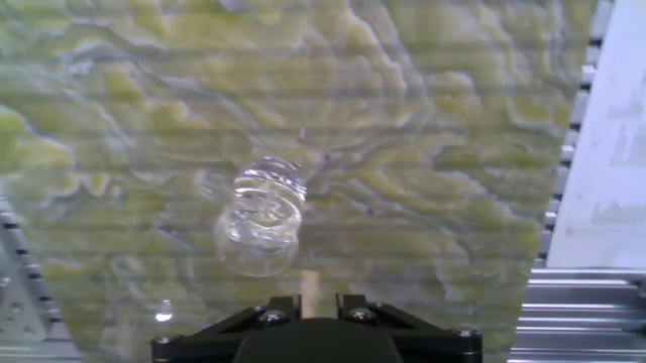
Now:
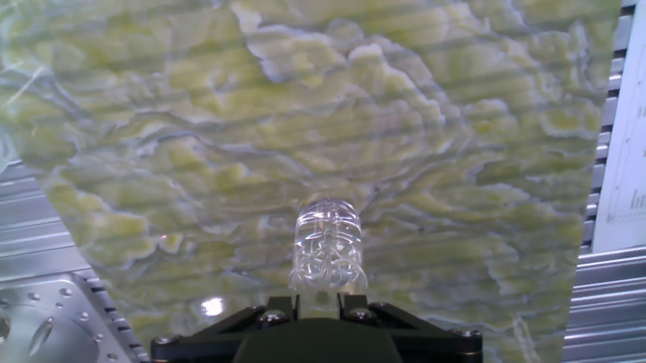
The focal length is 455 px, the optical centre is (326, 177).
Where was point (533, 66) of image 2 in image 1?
[505, 40]
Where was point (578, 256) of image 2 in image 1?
[532, 269]
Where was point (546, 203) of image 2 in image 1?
[504, 202]
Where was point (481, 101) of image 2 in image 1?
[447, 72]
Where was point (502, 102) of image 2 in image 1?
[468, 77]
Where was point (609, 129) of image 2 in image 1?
[576, 129]
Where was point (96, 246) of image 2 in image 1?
[14, 174]
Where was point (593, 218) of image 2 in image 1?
[550, 228]
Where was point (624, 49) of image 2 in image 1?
[599, 40]
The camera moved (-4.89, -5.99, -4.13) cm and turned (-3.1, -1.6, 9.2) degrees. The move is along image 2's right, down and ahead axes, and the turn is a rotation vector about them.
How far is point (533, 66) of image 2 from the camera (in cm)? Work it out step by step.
Match in image 1: (505, 40)
Lens distortion: small
Corrected for the turn = (505, 40) rotated by (3.1, 1.6, -9.2) degrees = (496, -18)
Parallax in y = -18 - 66 = -84 px
Pixels from centre = -18 - 177 = -195 px
Depth = (focal length * move down - pixels from centre * move ahead) / parallax = (455 * (-5.99) - (-195) * (-4.13)) / (-84) = (-2725.45 - 805.35) / (-84) = -3530.8 / (-84) = 42.0 cm
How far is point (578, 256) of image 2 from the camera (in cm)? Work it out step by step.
Match in image 1: (532, 269)
Lens distortion: small
Corrected for the turn = (532, 269) rotated by (3.1, 1.6, -9.2) degrees = (556, 210)
Parallax in y = 210 - 256 = -46 px
Pixels from centre = 210 - 177 = 33 px
Depth = (focal length * move down - pixels from centre * move ahead) / parallax = (455 * (-5.99) - 33 * (-4.13)) / (-46) = (-2725.45 - (-136.29)) / (-46) = -2589.16 / (-46) = 56.3 cm
